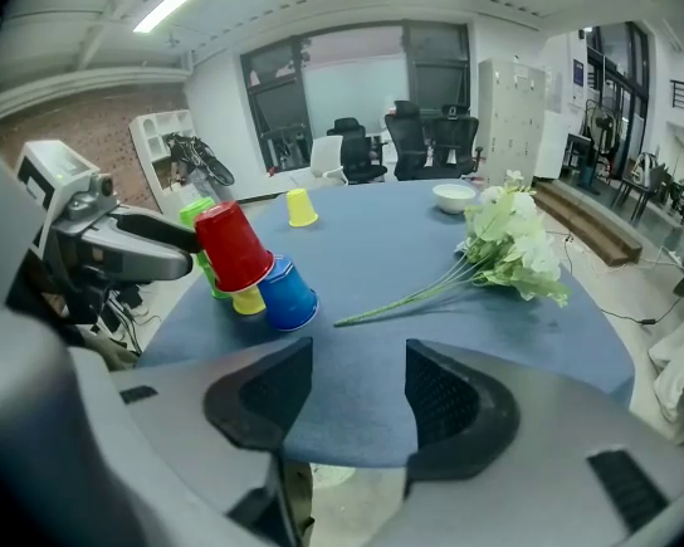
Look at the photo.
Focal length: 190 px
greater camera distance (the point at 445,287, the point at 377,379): The point at 445,287.
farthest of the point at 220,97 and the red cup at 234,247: The point at 220,97.
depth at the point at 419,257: 30.1 centimeters.
